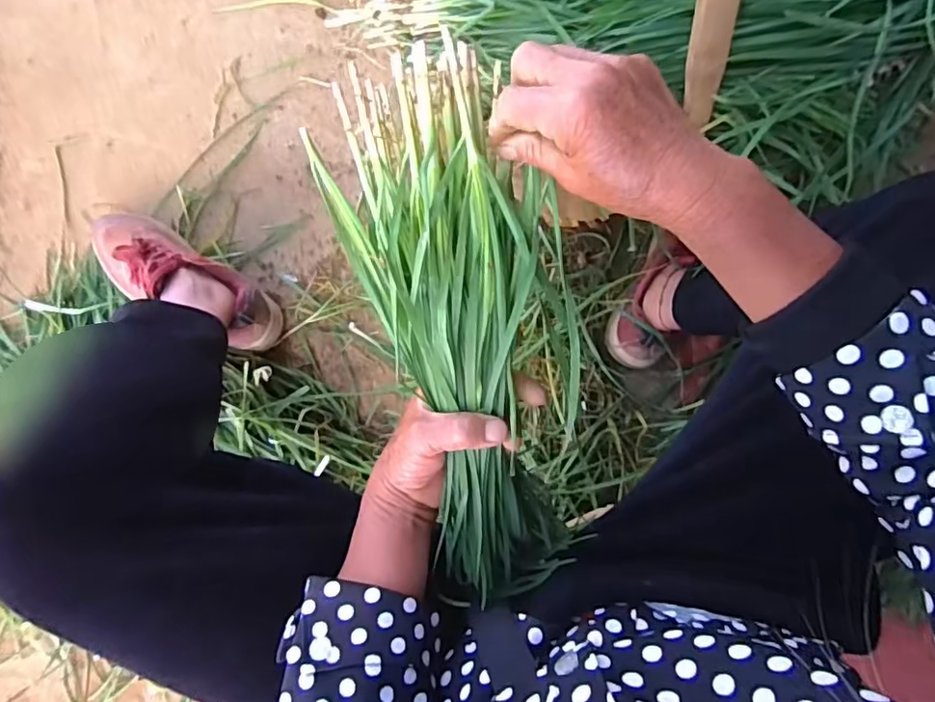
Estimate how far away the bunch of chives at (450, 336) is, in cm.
40.5
